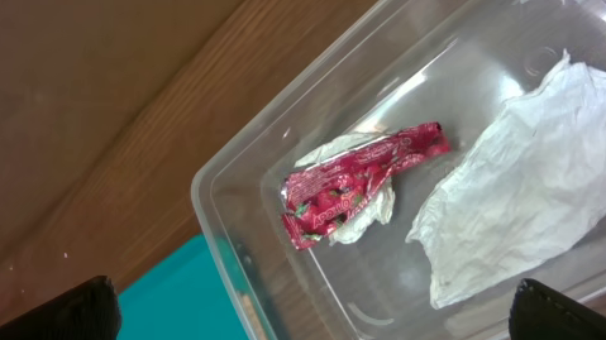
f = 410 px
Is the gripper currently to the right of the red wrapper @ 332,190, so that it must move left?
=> no
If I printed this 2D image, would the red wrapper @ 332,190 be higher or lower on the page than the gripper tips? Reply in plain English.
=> The red wrapper @ 332,190 is higher in the 2D image.
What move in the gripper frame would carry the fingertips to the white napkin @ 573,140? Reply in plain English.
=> In the end effector's own frame, reaching the white napkin @ 573,140 takes a move of 6.6 inches right, 1.3 inches down and 6.7 inches forward.
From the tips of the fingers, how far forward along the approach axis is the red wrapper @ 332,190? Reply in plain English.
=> The remaining forward travel before the fingers are even with the red wrapper @ 332,190 is 7.9 inches.
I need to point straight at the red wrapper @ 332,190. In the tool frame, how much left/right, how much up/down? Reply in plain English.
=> Aligning the claw with the red wrapper @ 332,190 in the end effector's frame takes 0.5 inches right and 3.4 inches down.
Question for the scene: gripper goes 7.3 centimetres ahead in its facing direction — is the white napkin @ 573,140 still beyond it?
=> yes
